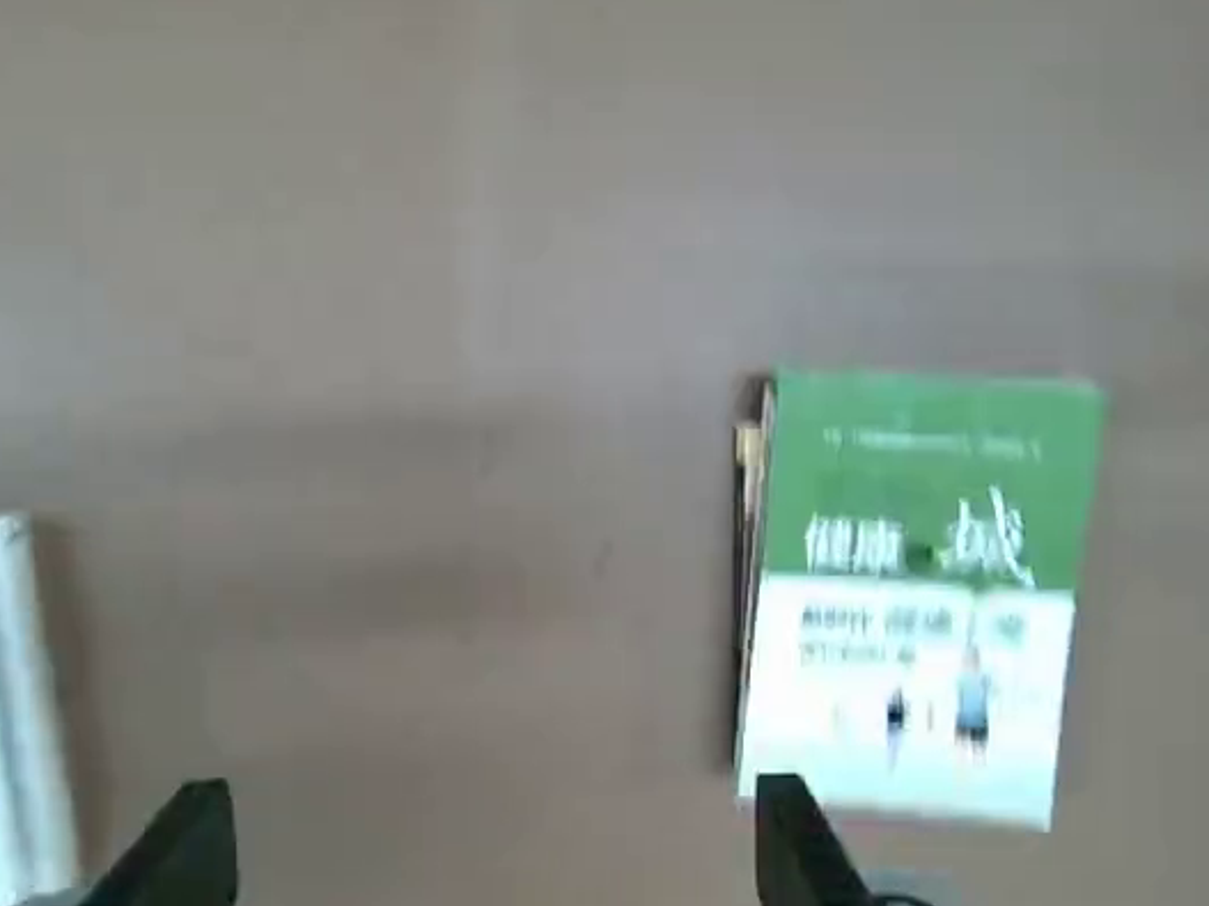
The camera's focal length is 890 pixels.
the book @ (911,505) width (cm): 17.8
